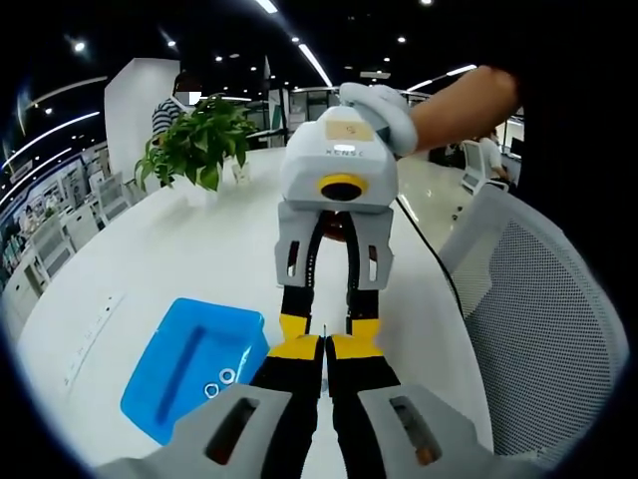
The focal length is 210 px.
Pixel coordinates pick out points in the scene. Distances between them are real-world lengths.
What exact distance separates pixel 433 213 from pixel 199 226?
8.020ft

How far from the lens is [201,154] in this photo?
455 mm

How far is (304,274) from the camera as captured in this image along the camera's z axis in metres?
0.154

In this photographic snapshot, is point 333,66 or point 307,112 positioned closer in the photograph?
point 333,66

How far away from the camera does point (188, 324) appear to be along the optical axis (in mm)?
210

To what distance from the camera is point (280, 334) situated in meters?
0.229

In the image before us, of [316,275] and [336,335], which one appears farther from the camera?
[316,275]

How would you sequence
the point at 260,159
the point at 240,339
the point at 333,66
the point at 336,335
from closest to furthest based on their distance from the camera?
the point at 336,335
the point at 240,339
the point at 260,159
the point at 333,66

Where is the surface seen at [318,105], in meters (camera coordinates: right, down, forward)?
(-0.134, -3.904, 5.193)

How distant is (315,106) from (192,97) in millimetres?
5041

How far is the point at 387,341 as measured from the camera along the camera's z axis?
214 mm

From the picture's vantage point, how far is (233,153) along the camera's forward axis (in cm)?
51.6

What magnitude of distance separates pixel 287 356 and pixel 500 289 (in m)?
0.291

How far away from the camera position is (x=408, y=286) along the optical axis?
285 mm

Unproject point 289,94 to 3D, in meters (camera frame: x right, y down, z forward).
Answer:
(-0.976, -4.248, 5.005)

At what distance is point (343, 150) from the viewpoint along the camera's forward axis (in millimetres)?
95

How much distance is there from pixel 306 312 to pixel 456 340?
0.637ft
